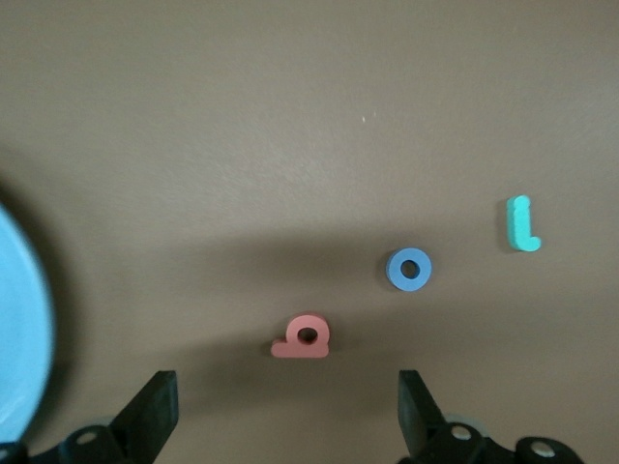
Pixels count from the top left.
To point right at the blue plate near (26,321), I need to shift 138 millimetres left and 15 millimetres up.
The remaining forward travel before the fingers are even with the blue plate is 30 millimetres.
